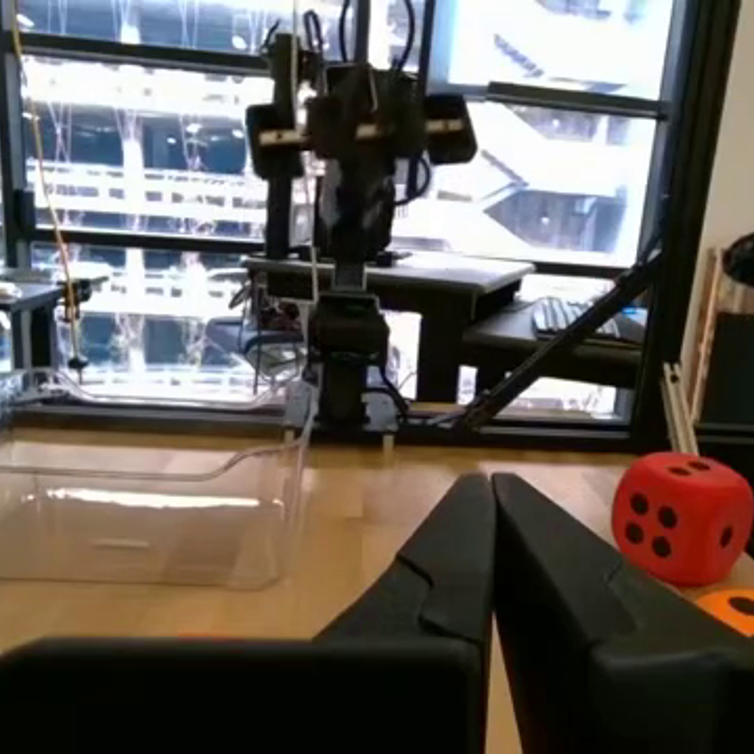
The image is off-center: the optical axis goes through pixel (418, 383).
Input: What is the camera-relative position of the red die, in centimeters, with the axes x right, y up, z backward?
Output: (19.4, -9.7, -50.0)
